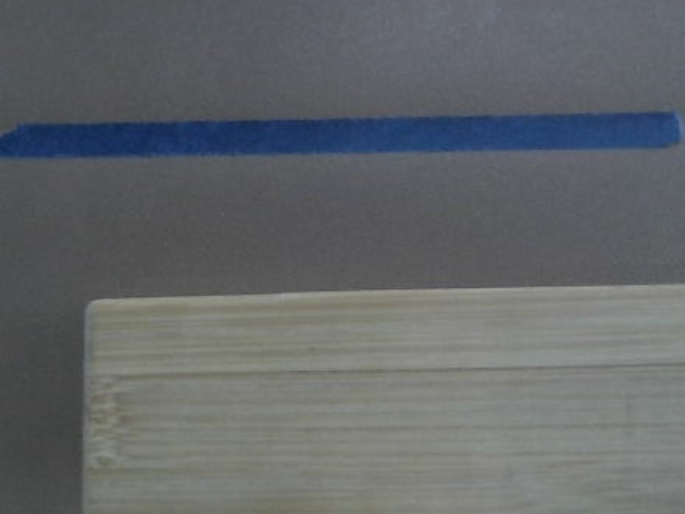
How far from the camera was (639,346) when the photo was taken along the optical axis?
180mm

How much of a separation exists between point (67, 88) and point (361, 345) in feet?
0.366

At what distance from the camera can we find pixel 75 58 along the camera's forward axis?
0.673 ft

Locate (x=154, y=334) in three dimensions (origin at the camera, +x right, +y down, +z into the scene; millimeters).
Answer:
(-48, 20, 182)

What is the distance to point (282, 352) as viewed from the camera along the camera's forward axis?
0.593 ft

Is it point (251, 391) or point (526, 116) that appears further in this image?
point (526, 116)

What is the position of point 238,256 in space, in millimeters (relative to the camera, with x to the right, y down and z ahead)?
(-29, 0, 199)

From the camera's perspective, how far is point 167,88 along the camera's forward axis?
20.4cm

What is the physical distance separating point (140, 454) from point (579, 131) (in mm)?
146

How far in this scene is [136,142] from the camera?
0.665ft

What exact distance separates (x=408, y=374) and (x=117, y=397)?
7.3cm

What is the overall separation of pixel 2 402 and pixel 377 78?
138 mm

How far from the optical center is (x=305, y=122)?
0.203 meters

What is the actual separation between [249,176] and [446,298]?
65mm

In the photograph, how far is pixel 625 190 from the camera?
20.1 centimetres

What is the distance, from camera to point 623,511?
0.575 feet

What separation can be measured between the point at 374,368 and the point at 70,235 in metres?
0.093

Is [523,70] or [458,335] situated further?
[523,70]

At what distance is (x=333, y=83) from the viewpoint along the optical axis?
0.670 feet

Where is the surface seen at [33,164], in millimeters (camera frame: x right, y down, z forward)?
(-88, -26, 202)

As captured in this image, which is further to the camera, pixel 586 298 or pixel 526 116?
pixel 526 116
